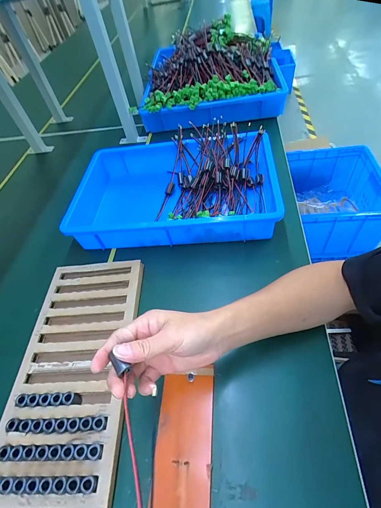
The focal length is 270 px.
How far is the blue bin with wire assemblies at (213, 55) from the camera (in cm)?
82.5
